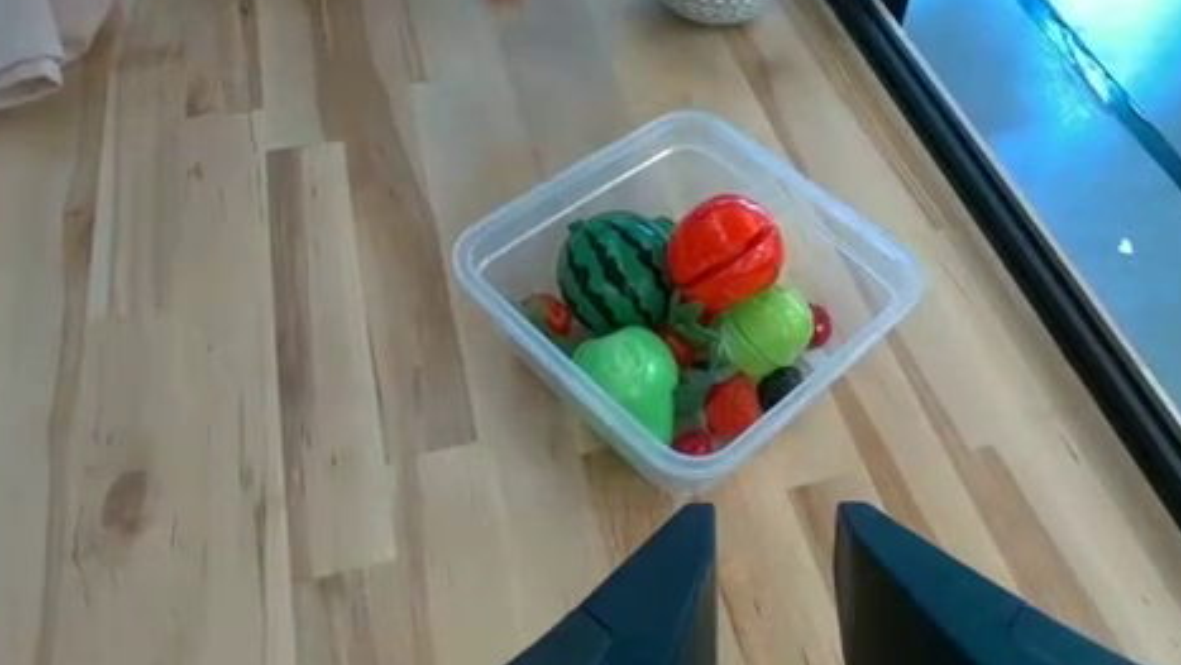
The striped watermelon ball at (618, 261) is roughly 53 mm across.
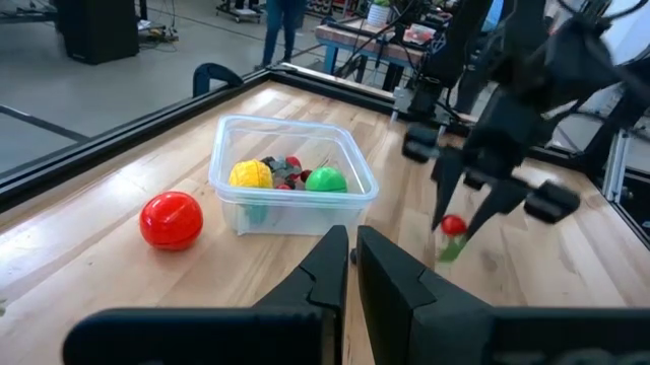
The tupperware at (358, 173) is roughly 157 mm across.
